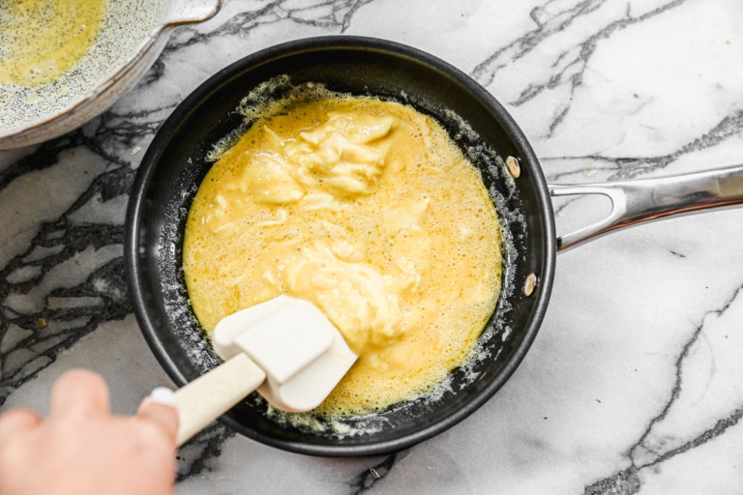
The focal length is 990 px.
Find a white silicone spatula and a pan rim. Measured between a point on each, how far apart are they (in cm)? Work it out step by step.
White silicone spatula: at (266, 362), depth: about 54.7 cm
Pan rim: at (315, 46), depth: about 62.5 cm
Offset across the image: about 19.2 cm
Depth offset = 62.5 - 54.7 = 7.8 cm
Total distance = sqrt(offset across the image^2 + depth offset^2) = sqrt(19.2^2 + 7.8^2) = 20.7 cm
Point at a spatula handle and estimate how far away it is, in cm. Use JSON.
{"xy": [215, 394], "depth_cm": 50.4}
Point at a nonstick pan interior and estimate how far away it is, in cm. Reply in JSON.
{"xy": [355, 77], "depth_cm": 65.3}
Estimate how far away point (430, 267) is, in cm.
63.9
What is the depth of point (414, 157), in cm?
65.8
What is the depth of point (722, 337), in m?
0.67
